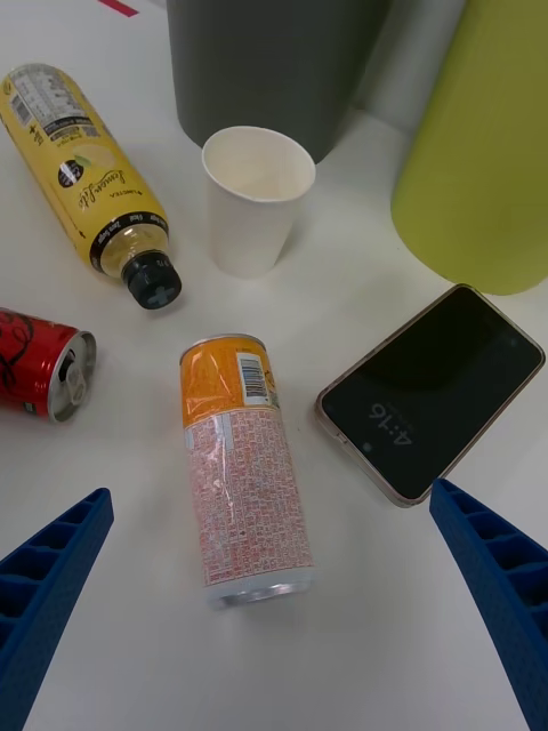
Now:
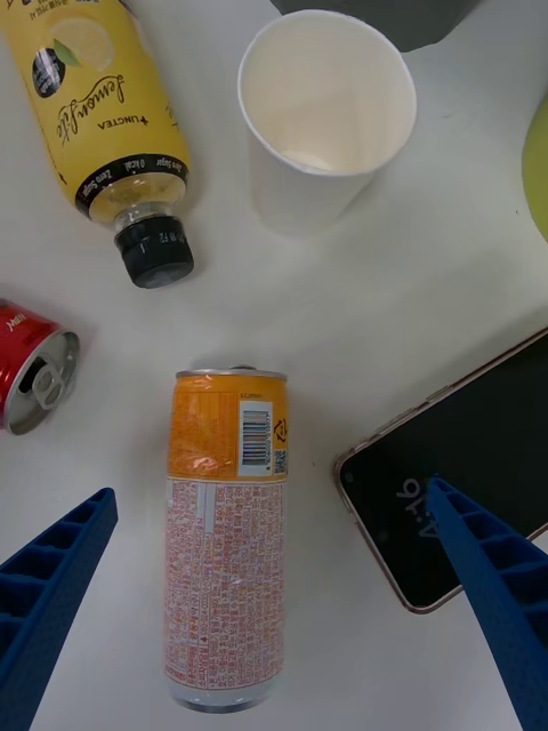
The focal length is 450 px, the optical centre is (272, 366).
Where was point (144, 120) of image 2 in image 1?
[139, 192]
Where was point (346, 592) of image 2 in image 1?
[352, 531]
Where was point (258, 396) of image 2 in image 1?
[249, 350]
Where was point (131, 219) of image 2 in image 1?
[133, 256]
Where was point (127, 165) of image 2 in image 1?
[131, 217]
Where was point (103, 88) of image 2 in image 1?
[110, 176]
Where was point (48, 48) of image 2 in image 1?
[70, 160]
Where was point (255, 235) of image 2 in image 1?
[219, 279]
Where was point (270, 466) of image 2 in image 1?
[267, 398]
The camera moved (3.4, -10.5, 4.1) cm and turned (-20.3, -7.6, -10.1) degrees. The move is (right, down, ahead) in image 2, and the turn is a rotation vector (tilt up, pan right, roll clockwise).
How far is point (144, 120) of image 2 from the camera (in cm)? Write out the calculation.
Match in image 1: (139, 192)
Lens distortion: small
With the camera's turn undone = (139, 192) rotated by (20.3, 7.6, 10.1) degrees = (233, -43)
Shift in y = -43 − 120 = -163 px
Pixels from centre = -43 − 366 = -409 px
Depth = (focal length × move down − pixels from centre × move ahead) / shift = (450 × (-10.5) − (-409) × 4.1) / (-163) = (-4725 − (-1676.9)) / (-163) = -3048.1 / (-163) = 18.7 cm
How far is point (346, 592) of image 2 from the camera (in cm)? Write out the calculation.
Match in image 1: (352, 531)
Lens distortion: small
With the camera's turn undone = (352, 531) rotated by (20.3, 7.6, 10.1) degrees = (392, 383)
Shift in y = 383 − 592 = -209 px
Pixels from centre = 383 − 366 = 17 px
Depth = (focal length × move down − pixels from centre × move ahead) / shift = (450 × (-10.5) − 17 × 4.1) / (-209) = (-4725 − 69.7) / (-209) = -4794.7 / (-209) = 22.9 cm
